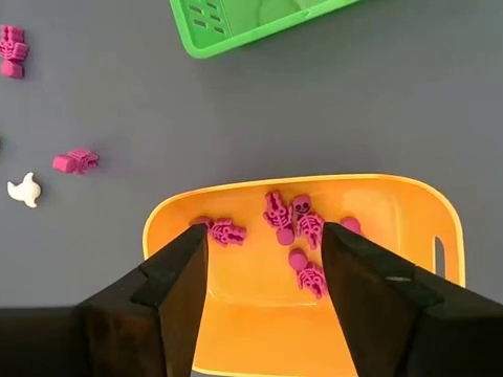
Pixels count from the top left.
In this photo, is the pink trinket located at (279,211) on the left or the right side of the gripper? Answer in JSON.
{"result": "right"}
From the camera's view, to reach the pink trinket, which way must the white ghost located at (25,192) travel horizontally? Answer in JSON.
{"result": "right"}
